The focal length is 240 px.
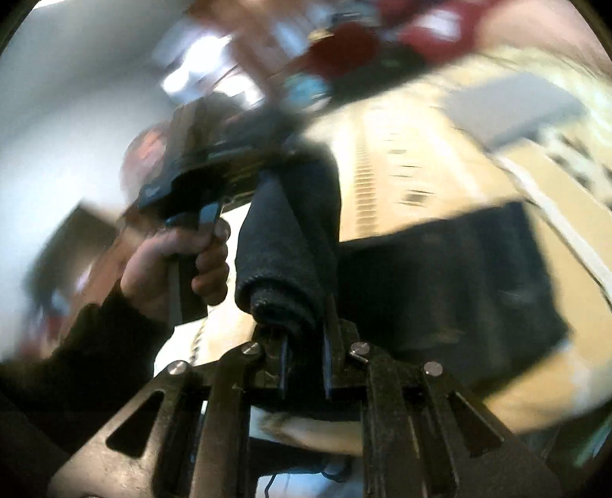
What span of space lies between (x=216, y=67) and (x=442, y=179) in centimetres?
321.2

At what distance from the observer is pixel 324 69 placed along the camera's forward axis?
52.00 inches

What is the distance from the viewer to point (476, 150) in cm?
34.1

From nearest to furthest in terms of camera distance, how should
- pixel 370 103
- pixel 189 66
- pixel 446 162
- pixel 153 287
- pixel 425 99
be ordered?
pixel 153 287, pixel 446 162, pixel 425 99, pixel 370 103, pixel 189 66

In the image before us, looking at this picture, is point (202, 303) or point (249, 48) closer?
point (202, 303)

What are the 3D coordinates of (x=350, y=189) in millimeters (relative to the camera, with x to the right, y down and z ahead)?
(90, -119, 469)

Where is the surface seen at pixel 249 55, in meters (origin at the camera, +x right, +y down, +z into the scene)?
(-0.557, -1.900, 1.743)

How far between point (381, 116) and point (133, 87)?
3.074 meters

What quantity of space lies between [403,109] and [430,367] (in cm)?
80.3

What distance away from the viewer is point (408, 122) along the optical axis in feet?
1.801

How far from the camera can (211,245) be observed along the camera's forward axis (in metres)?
0.185

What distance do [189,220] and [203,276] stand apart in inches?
1.87

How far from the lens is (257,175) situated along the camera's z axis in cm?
15.5

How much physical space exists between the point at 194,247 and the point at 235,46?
2.590 metres

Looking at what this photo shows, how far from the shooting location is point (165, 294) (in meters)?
0.189

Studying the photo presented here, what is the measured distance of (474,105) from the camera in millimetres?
394

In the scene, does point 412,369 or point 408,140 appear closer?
point 412,369

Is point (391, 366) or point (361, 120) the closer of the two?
point (391, 366)

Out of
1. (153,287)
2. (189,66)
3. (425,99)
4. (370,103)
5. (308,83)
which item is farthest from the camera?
(189,66)

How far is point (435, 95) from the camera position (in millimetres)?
575

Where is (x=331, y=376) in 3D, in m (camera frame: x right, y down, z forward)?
(0.008, 0.042, 0.070)

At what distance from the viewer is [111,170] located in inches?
57.01

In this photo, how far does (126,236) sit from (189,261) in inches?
60.33
